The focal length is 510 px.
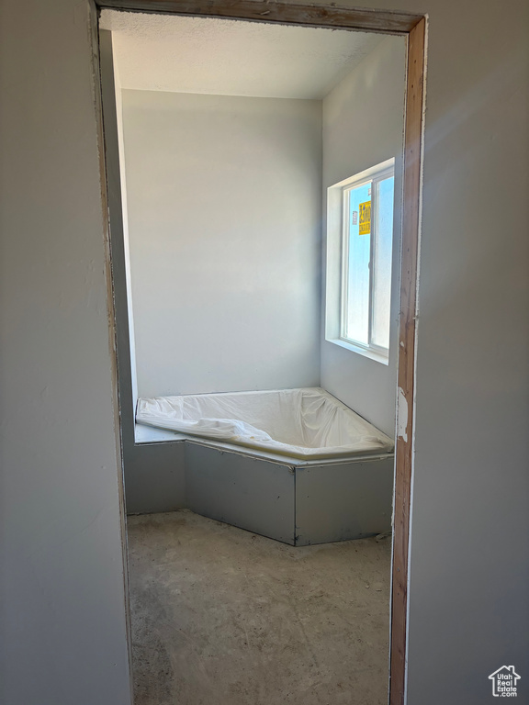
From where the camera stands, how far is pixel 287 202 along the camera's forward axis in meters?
4.06

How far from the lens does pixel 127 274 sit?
3271 millimetres

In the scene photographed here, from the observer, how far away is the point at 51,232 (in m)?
1.17

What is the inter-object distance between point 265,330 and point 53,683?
10.2 ft

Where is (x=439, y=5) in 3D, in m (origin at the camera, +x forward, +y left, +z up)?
(1.26, -0.43, 0.86)

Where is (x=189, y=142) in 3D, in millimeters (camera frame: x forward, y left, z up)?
(3842, 568, 1593)

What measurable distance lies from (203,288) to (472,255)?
2881mm

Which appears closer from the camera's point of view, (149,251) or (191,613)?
(191,613)

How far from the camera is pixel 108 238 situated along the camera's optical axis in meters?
1.25

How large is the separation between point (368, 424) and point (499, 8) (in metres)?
2.37

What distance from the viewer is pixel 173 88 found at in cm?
366

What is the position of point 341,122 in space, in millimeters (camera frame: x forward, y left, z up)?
(3586, -543, 1630)

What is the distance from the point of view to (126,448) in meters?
3.13

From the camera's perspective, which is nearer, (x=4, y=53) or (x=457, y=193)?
(x=4, y=53)

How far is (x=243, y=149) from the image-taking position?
12.9ft

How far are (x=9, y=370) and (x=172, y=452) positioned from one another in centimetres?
205

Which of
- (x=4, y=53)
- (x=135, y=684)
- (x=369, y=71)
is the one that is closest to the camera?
(x=4, y=53)

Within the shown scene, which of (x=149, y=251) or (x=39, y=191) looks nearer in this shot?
(x=39, y=191)

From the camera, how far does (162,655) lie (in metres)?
2.04

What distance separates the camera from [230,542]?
9.41 ft

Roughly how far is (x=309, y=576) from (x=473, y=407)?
5.01 ft

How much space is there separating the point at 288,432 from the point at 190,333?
1.11 metres

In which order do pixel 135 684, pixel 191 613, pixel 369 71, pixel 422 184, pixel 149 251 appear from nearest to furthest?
pixel 422 184 < pixel 135 684 < pixel 191 613 < pixel 369 71 < pixel 149 251
